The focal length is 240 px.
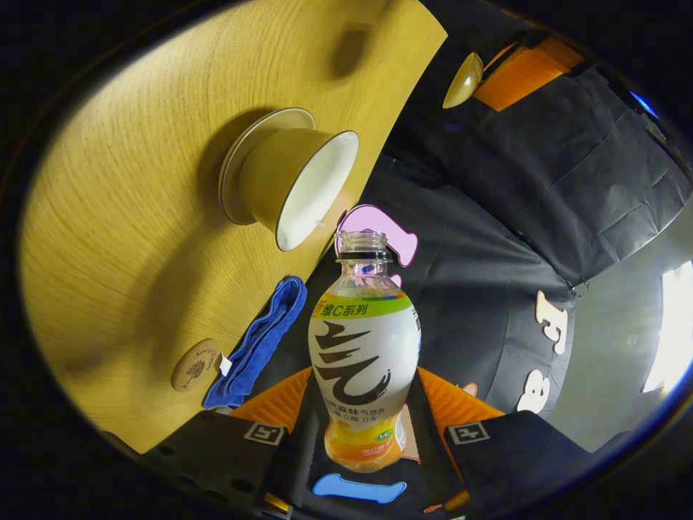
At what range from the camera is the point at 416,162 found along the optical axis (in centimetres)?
94.5

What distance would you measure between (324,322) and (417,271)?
75.9 centimetres

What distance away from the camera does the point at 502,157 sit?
2.441ft

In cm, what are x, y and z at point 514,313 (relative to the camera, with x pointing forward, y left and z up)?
(75.7, -70.4, -25.7)

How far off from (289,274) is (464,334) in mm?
616

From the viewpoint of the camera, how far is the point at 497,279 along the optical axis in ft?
2.766

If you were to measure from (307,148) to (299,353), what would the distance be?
61.2 centimetres

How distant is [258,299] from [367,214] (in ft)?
1.780

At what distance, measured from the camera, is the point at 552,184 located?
69.0cm

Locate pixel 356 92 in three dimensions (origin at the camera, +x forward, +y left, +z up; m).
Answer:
(0.212, -0.005, 0.234)

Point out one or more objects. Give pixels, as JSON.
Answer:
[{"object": "water bottle", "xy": [364, 347]}, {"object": "coaster", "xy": [195, 365]}, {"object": "lid", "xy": [464, 79]}, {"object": "towel", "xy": [258, 339]}, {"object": "teacup", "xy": [298, 184]}]

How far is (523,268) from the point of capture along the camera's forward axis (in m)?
0.895

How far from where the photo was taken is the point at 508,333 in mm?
699

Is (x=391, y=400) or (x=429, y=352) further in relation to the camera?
(x=429, y=352)

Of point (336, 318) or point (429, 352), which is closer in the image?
point (336, 318)

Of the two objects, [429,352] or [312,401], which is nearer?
[312,401]

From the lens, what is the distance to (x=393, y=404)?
94mm

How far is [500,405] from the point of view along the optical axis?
529 mm
